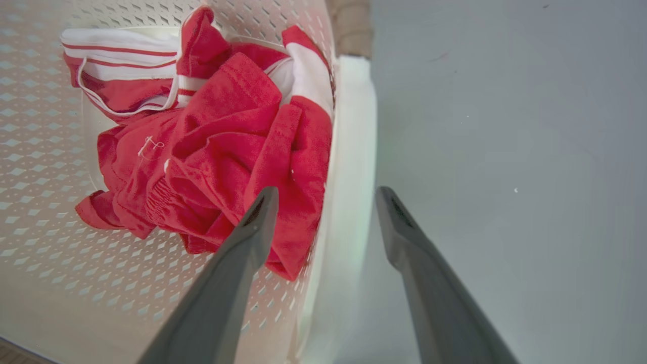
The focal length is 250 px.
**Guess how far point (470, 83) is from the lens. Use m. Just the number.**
0.208

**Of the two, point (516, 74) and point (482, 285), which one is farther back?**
point (482, 285)

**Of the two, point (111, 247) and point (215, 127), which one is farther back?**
point (111, 247)

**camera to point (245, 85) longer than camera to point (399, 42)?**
No.

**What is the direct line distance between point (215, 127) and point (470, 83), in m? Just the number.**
0.206

